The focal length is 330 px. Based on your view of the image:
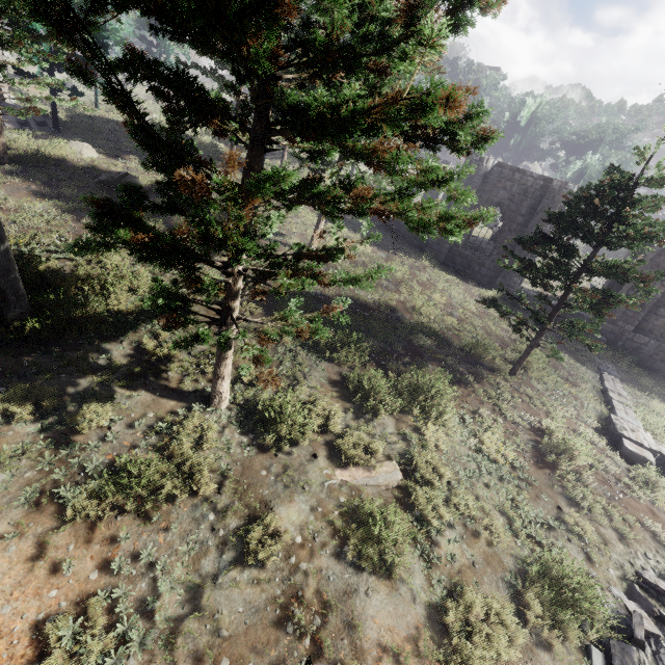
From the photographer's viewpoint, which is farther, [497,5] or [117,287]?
[117,287]

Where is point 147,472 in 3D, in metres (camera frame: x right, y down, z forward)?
(-3.13, 2.36, 5.61)

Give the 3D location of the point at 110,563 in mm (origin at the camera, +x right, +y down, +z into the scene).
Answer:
(-3198, 3333, 4793)

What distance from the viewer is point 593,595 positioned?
6.27 m

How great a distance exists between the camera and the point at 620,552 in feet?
25.6

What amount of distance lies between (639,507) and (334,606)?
30.5ft

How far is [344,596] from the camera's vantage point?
5137 mm

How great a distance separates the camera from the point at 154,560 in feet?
16.3

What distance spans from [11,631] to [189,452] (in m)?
2.85

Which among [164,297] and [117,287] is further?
[117,287]

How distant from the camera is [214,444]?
6621mm

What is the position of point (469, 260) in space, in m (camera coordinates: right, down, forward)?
(8.49, -4.49, 20.67)

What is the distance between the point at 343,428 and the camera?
26.4 ft

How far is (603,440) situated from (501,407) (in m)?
4.03

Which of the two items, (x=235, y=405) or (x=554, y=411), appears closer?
(x=235, y=405)

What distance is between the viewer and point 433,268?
19312mm

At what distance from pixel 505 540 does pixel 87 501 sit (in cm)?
785

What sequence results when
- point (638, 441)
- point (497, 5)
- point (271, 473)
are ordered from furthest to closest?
1. point (638, 441)
2. point (271, 473)
3. point (497, 5)

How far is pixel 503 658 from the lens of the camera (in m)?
5.28

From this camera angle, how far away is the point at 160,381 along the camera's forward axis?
7582mm

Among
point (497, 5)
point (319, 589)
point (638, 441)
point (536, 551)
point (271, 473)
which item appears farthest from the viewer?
point (638, 441)

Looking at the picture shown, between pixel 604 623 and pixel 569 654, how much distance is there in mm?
1202

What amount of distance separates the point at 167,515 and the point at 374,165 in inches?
246
